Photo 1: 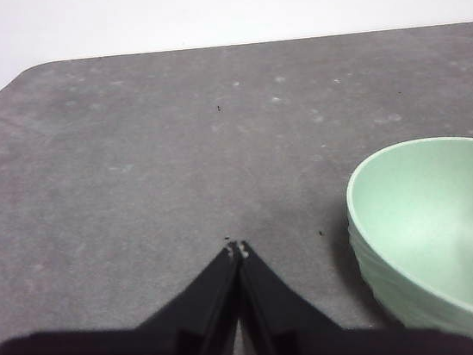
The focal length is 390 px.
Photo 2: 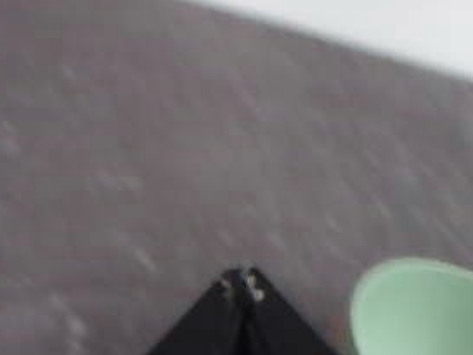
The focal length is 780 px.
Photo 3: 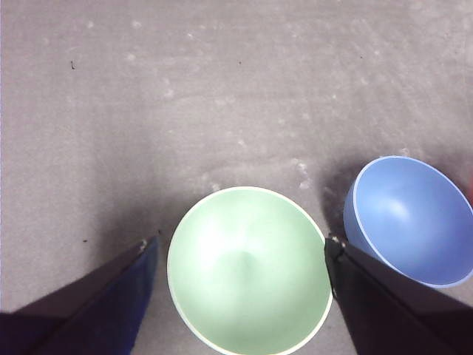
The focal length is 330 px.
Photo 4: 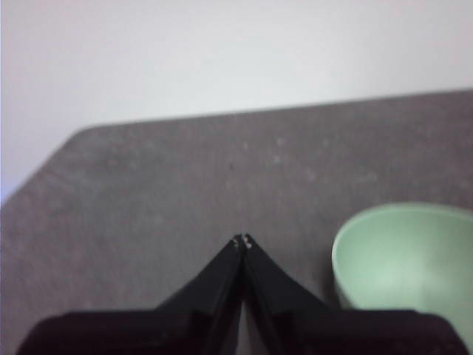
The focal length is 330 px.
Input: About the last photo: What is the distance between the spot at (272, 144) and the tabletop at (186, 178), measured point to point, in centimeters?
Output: 18.2 centimeters
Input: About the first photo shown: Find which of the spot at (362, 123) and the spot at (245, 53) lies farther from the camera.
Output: the spot at (245, 53)
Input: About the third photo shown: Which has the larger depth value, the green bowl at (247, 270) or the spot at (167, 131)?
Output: the spot at (167, 131)
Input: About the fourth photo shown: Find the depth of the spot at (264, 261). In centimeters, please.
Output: 10.7 centimeters
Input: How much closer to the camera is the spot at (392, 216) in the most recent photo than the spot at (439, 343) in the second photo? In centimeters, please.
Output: 13.9 centimeters
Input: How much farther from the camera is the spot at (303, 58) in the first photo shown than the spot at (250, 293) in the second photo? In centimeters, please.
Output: 53.6 centimeters
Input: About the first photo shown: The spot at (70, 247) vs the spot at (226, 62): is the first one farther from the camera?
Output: no
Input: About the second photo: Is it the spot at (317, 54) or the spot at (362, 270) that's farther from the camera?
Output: the spot at (317, 54)
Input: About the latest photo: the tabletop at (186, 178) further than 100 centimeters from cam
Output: no
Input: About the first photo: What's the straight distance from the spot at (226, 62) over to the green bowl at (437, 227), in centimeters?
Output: 48.3 centimeters
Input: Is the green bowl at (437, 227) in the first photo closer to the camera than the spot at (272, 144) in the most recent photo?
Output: yes
